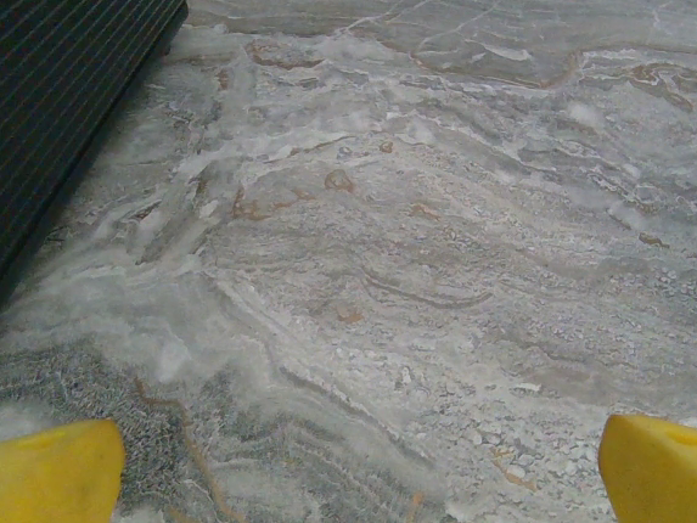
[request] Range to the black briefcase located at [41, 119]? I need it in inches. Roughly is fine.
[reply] 7 in
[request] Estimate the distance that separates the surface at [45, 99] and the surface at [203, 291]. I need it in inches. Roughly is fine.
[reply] 4 in
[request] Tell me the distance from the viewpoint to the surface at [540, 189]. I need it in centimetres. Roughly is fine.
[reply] 22 cm
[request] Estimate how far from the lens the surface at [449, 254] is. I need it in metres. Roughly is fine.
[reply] 0.20 m
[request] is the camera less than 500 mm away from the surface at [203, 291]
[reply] Yep
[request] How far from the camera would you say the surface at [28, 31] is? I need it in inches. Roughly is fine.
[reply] 7 in
